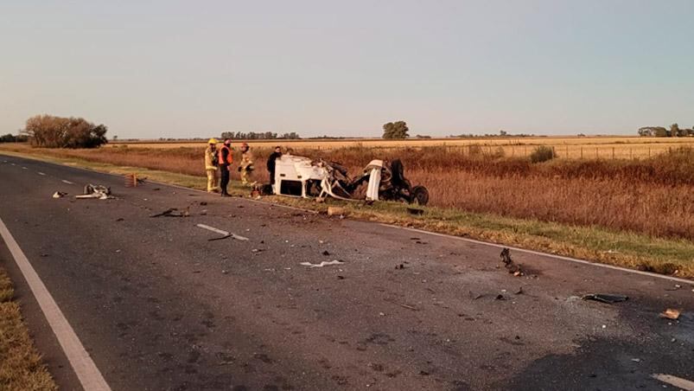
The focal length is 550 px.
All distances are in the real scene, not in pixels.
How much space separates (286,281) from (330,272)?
0.71 m

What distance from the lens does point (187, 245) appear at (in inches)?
372

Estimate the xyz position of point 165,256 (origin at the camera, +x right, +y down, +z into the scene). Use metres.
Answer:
(-2.79, 0.94, 8.52)

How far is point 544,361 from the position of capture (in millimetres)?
4371

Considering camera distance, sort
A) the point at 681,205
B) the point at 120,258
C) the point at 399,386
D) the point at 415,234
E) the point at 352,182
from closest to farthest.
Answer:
the point at 399,386 → the point at 120,258 → the point at 415,234 → the point at 681,205 → the point at 352,182

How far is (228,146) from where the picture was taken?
18.8m

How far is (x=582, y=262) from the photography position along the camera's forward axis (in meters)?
7.93

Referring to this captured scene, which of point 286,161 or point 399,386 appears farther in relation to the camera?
point 286,161

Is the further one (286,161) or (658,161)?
(658,161)

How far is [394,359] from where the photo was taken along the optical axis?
4.45 m

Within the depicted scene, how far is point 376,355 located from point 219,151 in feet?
49.6

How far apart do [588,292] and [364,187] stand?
11.9 metres

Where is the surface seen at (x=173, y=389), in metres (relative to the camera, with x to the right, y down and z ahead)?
(-1.23, 1.38, 3.94)

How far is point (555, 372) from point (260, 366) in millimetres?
2243

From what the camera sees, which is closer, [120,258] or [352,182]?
[120,258]

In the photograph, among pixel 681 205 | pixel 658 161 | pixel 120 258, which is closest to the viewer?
pixel 120 258

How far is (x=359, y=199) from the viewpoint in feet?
53.8

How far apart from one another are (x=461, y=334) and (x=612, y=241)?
582cm

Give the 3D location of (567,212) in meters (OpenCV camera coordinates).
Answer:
(5.43, 0.42, 13.67)

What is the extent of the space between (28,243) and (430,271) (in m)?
7.04

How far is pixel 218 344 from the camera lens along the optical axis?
15.8 feet

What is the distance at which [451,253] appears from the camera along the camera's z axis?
8.67 meters

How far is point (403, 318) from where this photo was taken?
17.9 ft
